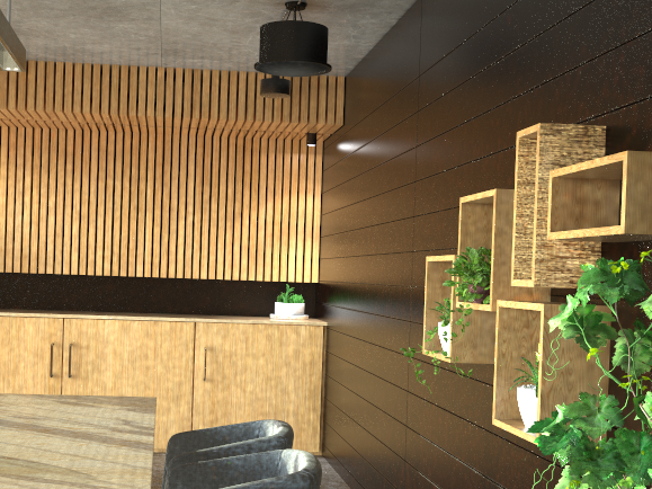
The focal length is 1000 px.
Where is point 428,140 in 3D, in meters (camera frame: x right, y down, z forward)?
(0.61, -0.62, 6.09)

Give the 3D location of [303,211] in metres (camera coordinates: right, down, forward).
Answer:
(-0.23, -0.33, 10.09)

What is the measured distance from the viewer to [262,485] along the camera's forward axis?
3.86m

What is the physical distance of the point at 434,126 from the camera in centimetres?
598

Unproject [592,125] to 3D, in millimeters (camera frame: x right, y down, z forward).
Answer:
(946, -420, 3664)

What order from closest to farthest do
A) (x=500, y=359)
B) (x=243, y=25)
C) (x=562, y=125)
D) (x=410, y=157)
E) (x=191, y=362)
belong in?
(x=562, y=125)
(x=500, y=359)
(x=410, y=157)
(x=243, y=25)
(x=191, y=362)

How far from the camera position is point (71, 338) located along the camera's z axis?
9.10 metres

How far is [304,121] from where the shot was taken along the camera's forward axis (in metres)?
8.96

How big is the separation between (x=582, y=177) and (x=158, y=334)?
633 cm

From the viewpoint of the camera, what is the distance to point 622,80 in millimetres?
3563

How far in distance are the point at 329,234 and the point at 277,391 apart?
1566 mm

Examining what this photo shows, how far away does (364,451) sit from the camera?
297 inches

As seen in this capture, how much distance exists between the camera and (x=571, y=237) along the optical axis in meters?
3.31

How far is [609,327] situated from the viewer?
2.26m

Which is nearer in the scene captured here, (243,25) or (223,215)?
(243,25)

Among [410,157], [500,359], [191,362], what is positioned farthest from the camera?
[191,362]

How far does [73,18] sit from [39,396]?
2845 millimetres

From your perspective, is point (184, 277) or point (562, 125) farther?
point (184, 277)

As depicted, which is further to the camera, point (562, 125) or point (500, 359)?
point (500, 359)

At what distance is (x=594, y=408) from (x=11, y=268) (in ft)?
27.8

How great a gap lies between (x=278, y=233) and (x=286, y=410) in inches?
70.9

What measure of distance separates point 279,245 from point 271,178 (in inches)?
27.5

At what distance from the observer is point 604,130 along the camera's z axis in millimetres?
3670
